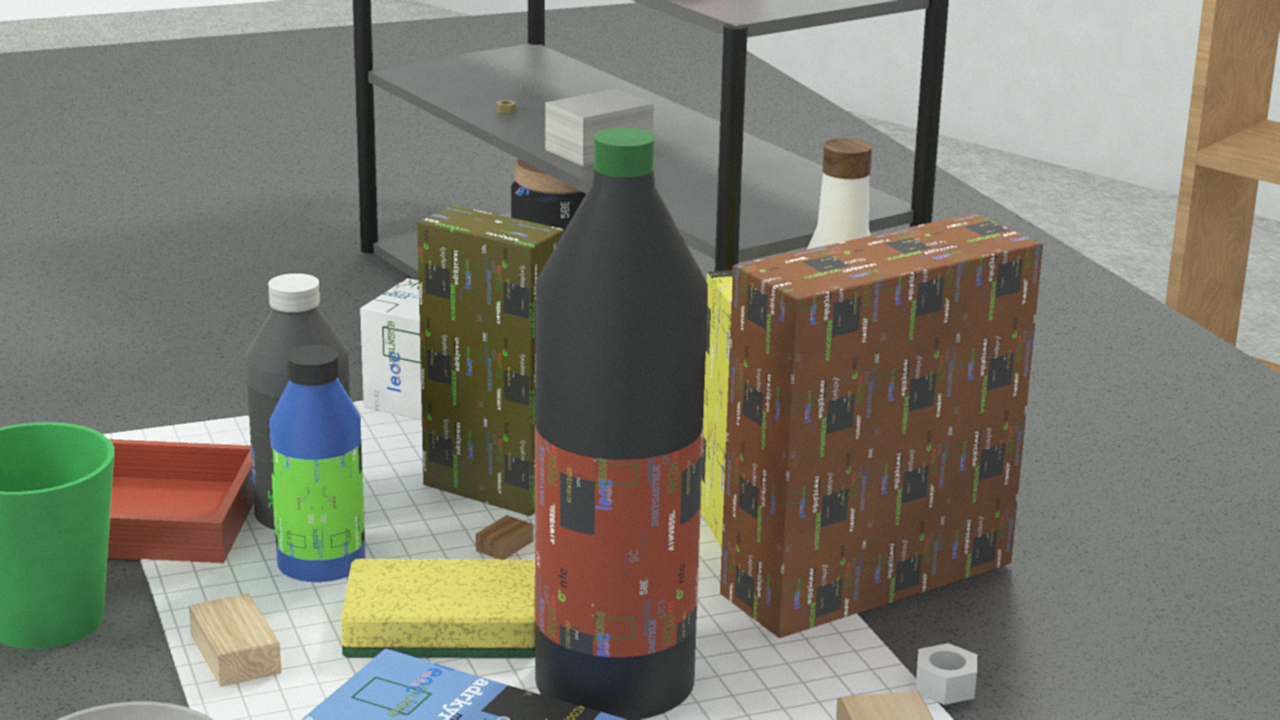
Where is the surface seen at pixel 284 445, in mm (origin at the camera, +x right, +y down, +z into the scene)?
(-206, 50, 1253)

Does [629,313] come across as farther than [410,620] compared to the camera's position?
No

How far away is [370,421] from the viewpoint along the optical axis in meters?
1.491

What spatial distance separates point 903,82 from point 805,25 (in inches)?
136.52

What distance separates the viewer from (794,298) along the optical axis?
1.153 m

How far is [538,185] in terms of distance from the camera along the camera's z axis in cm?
161.0

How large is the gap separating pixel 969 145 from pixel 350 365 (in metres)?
3.241

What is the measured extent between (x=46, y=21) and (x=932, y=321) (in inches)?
182.47

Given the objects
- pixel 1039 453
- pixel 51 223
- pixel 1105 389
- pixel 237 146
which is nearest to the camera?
pixel 1039 453

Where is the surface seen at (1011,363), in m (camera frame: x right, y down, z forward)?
(0.216, 0.002, 1.258)

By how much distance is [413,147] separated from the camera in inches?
81.33

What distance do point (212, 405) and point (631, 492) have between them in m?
0.514

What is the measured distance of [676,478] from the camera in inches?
43.58

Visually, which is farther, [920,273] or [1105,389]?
[1105,389]

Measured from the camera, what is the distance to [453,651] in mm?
1205

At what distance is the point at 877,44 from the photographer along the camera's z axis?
476.8 cm

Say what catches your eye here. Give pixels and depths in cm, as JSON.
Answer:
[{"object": "bottle", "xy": [317, 470], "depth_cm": 125.4}, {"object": "block", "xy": [592, 117], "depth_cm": 151.2}]

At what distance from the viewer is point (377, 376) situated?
1.496 metres
